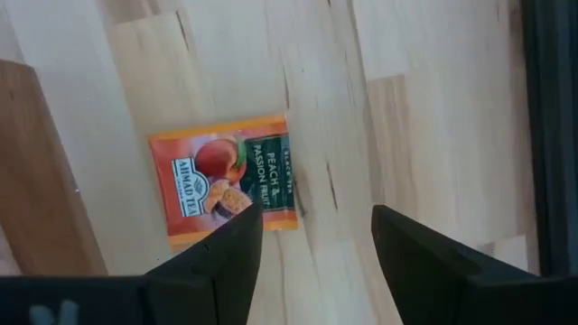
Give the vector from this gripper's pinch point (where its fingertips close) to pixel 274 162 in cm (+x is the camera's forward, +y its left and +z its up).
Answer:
(5.3, 1.9, 1.9)

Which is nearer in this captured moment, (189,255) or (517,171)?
(189,255)

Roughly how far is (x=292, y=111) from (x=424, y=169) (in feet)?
0.278

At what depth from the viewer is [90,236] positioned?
6.53 inches

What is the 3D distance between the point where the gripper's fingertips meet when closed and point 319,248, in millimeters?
75

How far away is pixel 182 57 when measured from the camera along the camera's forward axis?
6.03 inches

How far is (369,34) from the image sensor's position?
158 mm

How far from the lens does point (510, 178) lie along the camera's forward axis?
0.177 metres

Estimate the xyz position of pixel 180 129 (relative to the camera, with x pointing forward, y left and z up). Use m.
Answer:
(0.159, 0.060, 0.019)

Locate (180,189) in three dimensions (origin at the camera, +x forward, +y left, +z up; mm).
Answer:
(161, 60, -14)

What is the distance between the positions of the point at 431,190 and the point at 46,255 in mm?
214

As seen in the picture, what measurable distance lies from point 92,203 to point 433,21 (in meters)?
0.213

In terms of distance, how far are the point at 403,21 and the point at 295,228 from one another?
0.130 metres

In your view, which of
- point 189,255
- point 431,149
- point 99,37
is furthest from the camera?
point 431,149

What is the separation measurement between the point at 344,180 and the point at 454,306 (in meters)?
0.111

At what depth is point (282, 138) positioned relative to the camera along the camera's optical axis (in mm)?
161

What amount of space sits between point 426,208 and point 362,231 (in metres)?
0.041

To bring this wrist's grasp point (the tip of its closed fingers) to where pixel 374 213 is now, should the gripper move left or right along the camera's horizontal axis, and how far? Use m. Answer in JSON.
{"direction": "right", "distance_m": 0.020}

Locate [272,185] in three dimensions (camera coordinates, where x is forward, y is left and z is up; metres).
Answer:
(0.164, 0.010, -0.012)

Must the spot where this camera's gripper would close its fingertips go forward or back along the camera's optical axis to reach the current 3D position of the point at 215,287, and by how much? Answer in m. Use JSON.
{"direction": "back", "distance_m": 0.049}

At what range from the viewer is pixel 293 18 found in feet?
0.504

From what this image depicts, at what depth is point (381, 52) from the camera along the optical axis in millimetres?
160

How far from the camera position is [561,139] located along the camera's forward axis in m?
0.163

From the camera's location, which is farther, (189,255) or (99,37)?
(99,37)

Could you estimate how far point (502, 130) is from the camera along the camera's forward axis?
0.172 meters

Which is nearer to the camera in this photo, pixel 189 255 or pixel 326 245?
pixel 189 255

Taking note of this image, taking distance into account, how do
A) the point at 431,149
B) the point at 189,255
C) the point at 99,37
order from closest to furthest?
the point at 189,255
the point at 99,37
the point at 431,149
